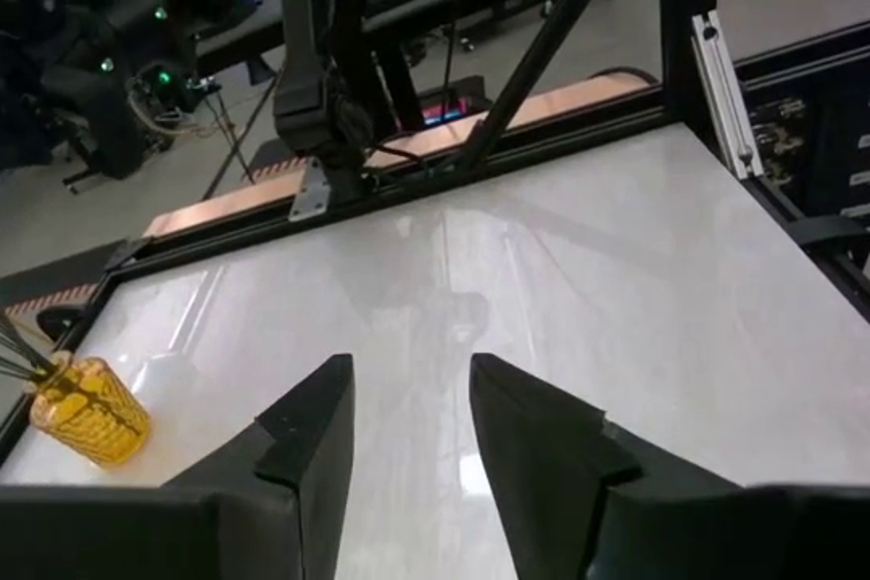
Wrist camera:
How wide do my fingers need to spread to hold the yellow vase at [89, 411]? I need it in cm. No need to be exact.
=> 7 centimetres.
